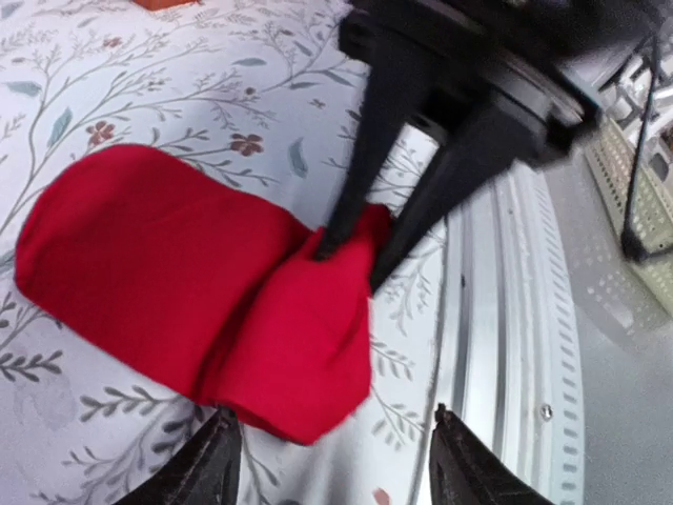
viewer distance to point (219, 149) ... 16.3 cm
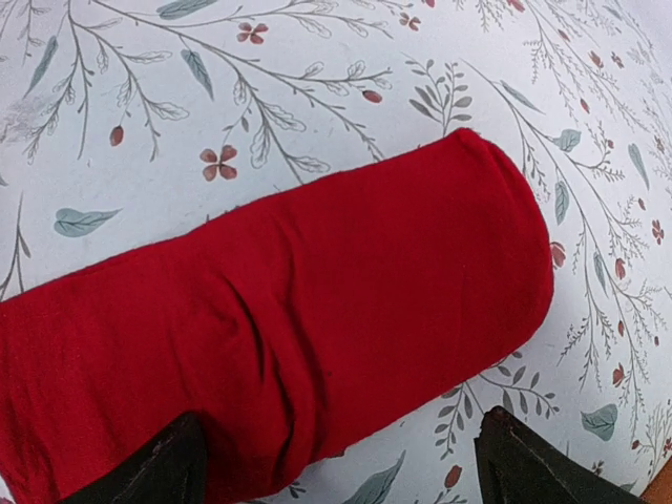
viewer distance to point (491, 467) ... 8.3 cm
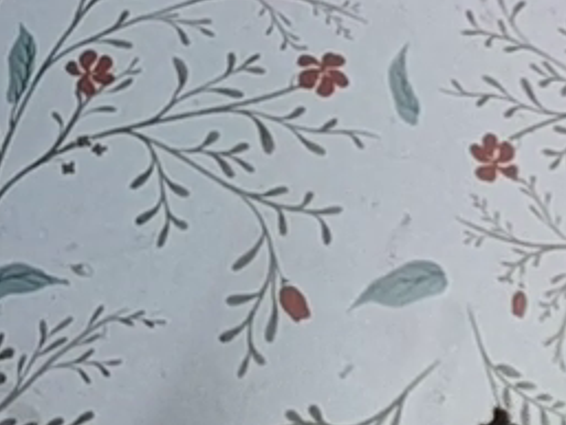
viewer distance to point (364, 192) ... 22.3 cm
